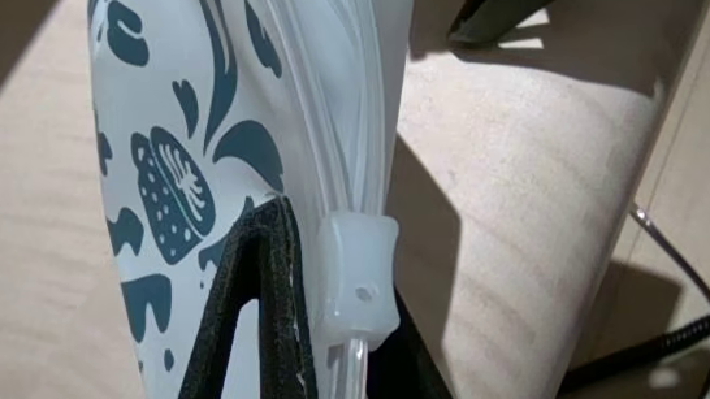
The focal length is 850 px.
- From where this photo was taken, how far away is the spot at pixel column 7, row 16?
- The depth of the spot at pixel column 7, row 16 is 32.6 centimeters.
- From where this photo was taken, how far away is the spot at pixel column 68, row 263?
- The depth of the spot at pixel column 68, row 263 is 26.5 centimeters.
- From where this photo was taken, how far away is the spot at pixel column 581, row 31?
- The depth of the spot at pixel column 581, row 31 is 27.8 centimeters.
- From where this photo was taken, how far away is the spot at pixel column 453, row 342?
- The depth of the spot at pixel column 453, row 342 is 23.7 centimeters.
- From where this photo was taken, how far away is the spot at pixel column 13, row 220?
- The depth of the spot at pixel column 13, row 220 is 27.7 centimeters.
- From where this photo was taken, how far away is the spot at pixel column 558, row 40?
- The depth of the spot at pixel column 558, row 40 is 27.7 centimeters.
